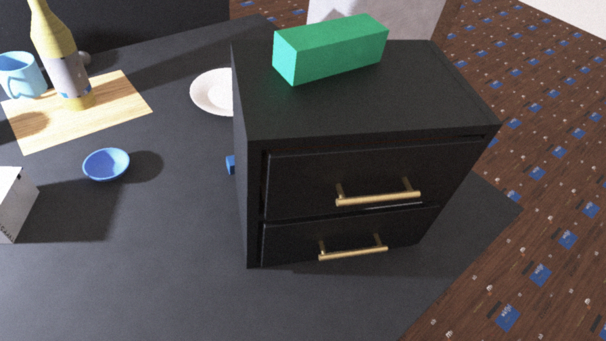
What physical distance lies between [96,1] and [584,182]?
2.647 m

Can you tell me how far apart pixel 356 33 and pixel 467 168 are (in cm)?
27.8

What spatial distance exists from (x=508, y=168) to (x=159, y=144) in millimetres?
2054

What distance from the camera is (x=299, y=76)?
0.506 metres

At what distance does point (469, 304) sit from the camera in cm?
156.6

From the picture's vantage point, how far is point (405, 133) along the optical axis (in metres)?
0.483

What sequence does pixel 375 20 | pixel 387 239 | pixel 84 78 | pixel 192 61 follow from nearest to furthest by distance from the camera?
1. pixel 375 20
2. pixel 387 239
3. pixel 84 78
4. pixel 192 61

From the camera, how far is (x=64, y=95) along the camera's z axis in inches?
34.06

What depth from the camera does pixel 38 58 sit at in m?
1.185

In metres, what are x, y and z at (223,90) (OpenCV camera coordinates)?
(-0.226, -0.227, 1.022)

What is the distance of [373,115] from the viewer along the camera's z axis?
0.491m

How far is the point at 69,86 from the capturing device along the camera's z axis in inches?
33.37

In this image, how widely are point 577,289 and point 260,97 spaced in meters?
1.906

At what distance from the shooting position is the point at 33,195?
717mm

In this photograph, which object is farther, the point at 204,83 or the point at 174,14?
the point at 174,14

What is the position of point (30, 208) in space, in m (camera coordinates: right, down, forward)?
(-0.536, 0.074, 0.707)

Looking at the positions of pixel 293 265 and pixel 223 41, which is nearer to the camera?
pixel 293 265
